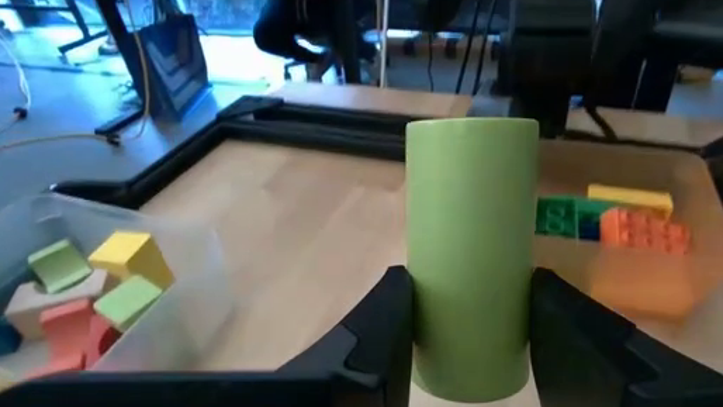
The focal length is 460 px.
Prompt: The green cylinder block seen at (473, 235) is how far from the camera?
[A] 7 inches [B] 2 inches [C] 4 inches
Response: [C] 4 inches

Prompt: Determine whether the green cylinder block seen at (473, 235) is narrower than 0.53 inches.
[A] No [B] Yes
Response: [A] No

